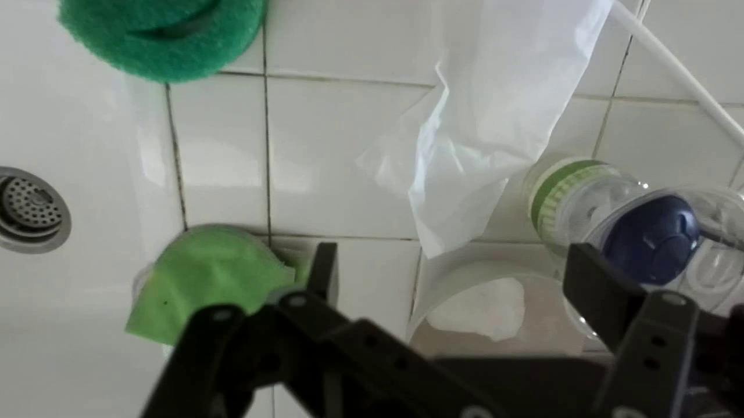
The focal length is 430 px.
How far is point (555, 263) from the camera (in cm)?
33.1
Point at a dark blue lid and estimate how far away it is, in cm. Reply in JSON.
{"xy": [650, 238], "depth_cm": 21.2}
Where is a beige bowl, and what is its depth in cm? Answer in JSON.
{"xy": [551, 316], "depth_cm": 30.8}
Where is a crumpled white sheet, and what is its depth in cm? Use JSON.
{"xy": [494, 99], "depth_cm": 25.8}
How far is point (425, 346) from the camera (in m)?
0.31
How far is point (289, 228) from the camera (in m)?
0.31
